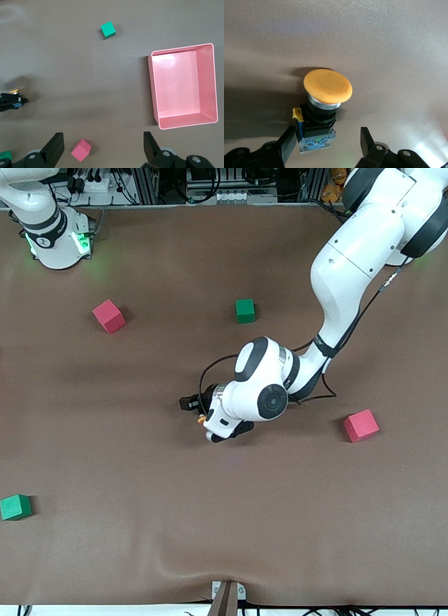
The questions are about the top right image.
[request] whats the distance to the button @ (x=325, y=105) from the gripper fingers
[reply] around 80 millimetres
